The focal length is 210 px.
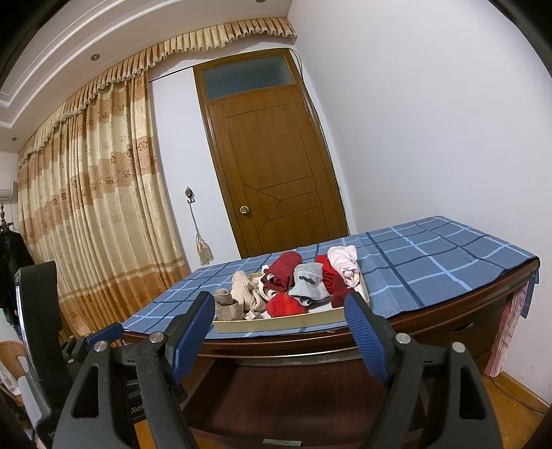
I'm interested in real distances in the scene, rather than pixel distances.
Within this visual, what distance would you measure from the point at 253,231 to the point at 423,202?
1.213 metres

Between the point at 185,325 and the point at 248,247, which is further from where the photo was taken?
the point at 248,247

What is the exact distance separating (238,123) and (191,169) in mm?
524

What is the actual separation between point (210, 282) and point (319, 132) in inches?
57.81

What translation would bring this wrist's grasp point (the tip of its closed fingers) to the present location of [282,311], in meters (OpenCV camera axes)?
(0.006, 0.102, 0.257)

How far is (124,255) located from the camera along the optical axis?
1404 millimetres

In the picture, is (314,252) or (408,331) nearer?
(408,331)

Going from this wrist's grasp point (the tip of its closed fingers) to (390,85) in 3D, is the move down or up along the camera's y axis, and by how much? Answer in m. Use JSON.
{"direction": "up", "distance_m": 0.740}

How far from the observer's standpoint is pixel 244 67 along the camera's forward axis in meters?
1.435

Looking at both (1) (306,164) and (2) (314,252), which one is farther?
(1) (306,164)

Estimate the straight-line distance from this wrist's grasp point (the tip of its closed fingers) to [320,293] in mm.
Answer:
292

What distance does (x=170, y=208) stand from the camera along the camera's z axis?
1.527 m

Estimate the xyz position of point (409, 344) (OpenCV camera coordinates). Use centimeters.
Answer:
(6.0, 4.8, 7.4)

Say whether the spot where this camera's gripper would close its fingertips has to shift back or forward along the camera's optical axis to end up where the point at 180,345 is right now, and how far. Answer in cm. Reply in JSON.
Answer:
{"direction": "back", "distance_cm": 5.3}

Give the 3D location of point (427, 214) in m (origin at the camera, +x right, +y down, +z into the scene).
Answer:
(0.696, -0.111, 0.808)

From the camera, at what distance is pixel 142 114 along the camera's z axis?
1.238 metres

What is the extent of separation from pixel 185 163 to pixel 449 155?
1.690 meters

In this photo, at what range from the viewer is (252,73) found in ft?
4.773

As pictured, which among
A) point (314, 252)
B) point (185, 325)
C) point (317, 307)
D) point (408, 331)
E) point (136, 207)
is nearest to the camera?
point (185, 325)

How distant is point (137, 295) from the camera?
1.457 metres

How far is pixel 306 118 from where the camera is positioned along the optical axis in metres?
1.564

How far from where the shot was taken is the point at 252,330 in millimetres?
382

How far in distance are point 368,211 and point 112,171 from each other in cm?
203.9

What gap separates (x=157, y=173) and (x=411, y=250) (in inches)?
65.49

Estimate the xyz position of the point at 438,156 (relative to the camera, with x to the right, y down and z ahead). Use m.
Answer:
(0.635, -0.323, 0.614)

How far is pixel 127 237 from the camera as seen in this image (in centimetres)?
138.8

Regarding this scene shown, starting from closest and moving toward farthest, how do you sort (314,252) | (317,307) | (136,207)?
(317,307) < (314,252) < (136,207)
